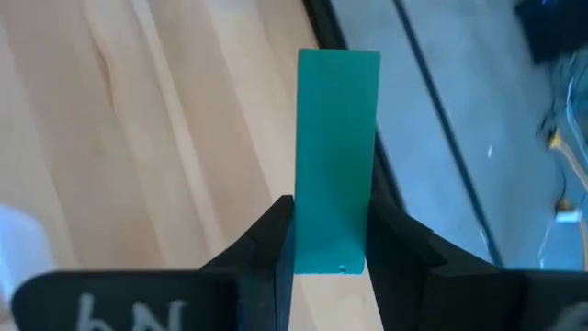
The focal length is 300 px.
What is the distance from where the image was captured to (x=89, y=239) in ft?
0.65

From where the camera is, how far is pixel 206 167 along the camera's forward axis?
23.8cm

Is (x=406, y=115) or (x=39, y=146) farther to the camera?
(x=406, y=115)

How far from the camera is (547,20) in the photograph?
6.055ft

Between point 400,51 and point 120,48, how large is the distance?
4.982 ft

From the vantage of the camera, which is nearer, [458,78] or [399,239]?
[399,239]

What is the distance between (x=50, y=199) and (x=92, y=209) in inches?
0.98

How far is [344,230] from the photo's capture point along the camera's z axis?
9.6 cm

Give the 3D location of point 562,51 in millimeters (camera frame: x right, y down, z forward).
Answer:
(1647, -684, 1811)

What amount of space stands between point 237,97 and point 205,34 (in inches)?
2.42

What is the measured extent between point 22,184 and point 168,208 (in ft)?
0.29

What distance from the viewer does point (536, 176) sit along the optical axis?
1829 mm

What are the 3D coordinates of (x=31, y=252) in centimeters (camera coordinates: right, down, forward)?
(-16.3, 5.5, 18.4)

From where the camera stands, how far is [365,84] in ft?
0.30

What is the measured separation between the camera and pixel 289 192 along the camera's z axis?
26.4 cm

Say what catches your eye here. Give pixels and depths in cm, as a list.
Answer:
- green block [335, 161]: 9.3 cm

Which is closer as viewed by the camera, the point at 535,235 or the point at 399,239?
the point at 399,239

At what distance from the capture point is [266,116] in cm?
26.7
